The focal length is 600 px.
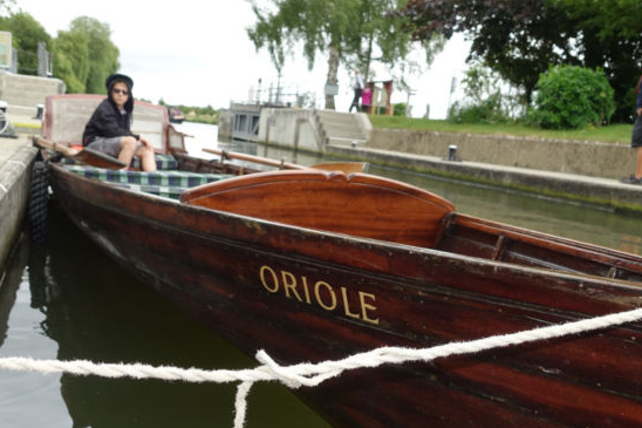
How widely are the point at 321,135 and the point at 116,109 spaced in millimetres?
15575

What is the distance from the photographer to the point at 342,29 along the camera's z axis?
23.4 meters

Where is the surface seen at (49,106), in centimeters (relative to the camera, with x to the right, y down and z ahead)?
(-287, -114, 632)

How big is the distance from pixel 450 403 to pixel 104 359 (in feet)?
6.56

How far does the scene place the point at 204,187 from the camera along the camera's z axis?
2552mm

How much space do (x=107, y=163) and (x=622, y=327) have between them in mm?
4448

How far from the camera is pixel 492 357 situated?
5.09 feet

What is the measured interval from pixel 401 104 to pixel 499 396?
24.5 metres

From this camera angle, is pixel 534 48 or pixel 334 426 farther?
pixel 534 48

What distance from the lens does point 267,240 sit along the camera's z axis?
2054 millimetres

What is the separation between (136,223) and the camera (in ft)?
10.1

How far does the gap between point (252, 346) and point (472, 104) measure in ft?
52.5

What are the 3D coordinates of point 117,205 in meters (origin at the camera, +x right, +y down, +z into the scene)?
(-1.11, -0.04, 3.25)

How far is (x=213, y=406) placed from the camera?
2.53 metres

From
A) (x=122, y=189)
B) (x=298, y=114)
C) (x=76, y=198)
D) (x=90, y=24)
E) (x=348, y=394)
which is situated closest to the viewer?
(x=348, y=394)

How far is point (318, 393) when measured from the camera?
6.81 ft

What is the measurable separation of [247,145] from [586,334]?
26.6 metres

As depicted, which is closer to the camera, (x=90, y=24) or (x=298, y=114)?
(x=298, y=114)

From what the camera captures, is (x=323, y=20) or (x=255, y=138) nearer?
(x=323, y=20)

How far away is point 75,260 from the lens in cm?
480

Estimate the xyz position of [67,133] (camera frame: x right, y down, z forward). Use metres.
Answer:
(-2.74, -0.87, 6.45)

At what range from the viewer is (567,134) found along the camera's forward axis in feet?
41.1

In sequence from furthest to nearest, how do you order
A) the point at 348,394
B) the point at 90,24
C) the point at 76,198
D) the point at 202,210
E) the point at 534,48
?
1. the point at 90,24
2. the point at 534,48
3. the point at 76,198
4. the point at 202,210
5. the point at 348,394
